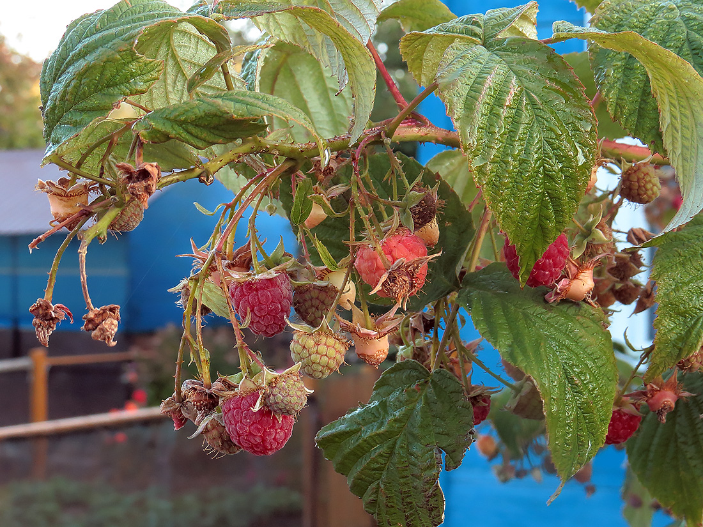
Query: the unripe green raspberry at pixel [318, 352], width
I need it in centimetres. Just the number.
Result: 1.5
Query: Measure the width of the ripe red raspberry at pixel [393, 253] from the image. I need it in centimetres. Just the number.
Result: 2.0
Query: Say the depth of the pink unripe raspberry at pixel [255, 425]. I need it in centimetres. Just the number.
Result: 26.7
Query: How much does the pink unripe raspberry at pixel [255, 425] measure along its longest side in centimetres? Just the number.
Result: 2.1
